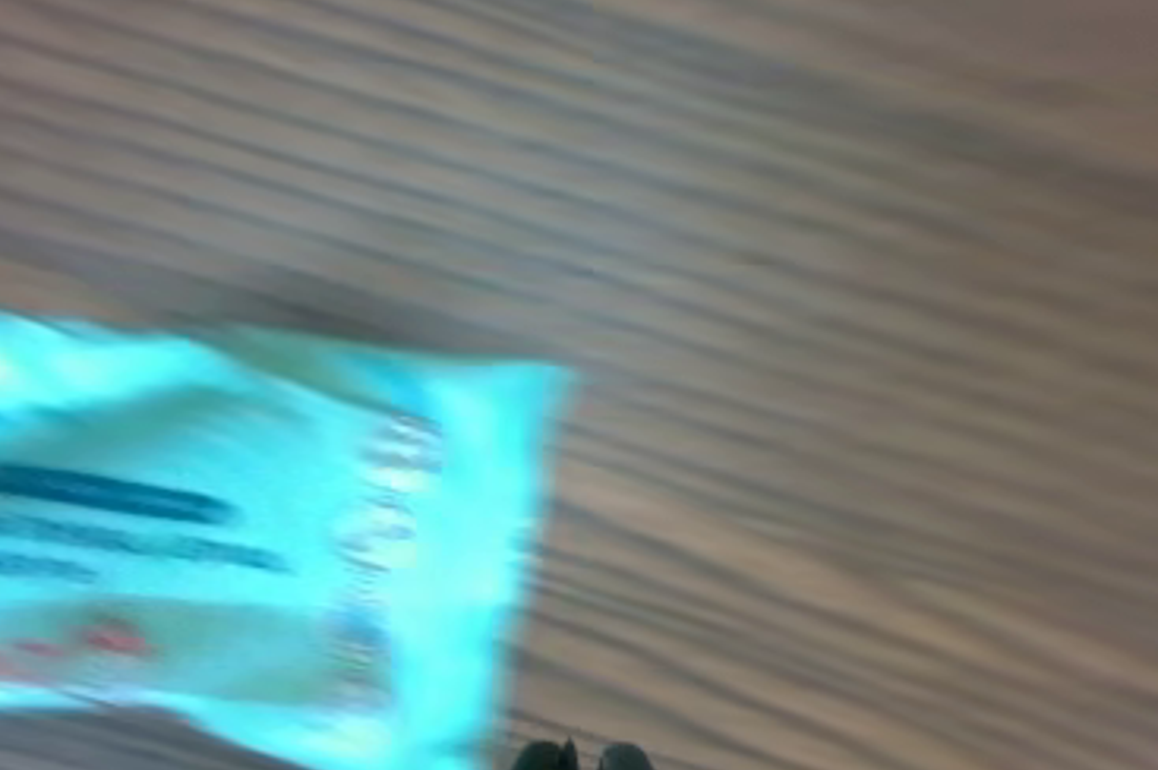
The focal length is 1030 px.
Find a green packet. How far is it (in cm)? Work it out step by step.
Position in the image: (83, 512)
Edge pixels: (76, 705), (121, 329)
Span in pixels = sqrt((121 - 76)^2 + (705 - 329)^2) = 379 px
Physical span ≈ 6.1 cm
Depth = focal length * physical span / span in pixels = 1030 * 6.1 / 379 = 16.6 cm
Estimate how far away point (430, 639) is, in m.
0.183
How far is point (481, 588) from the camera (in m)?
0.188
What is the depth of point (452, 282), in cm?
20.1
